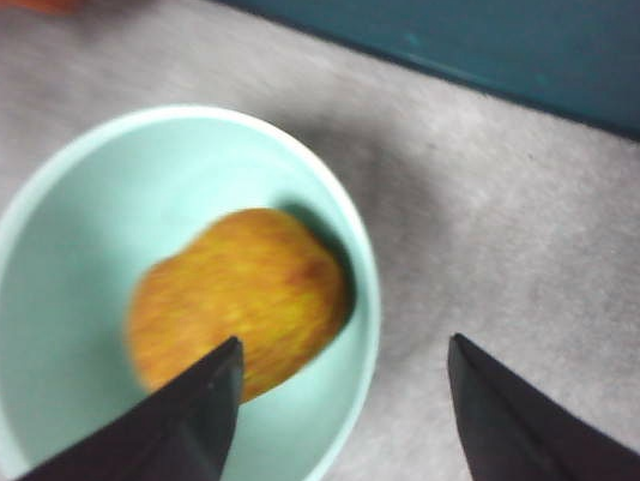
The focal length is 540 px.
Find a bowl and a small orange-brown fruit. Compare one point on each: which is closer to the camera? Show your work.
Bowl: pixel (132, 190), depth: about 18.9 cm
Small orange-brown fruit: pixel (257, 280), depth: about 15.4 cm
Depths: 15.4 < 18.9
Closer: small orange-brown fruit
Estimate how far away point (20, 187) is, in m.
0.23
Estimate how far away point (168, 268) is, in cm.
16.6
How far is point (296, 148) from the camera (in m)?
0.15
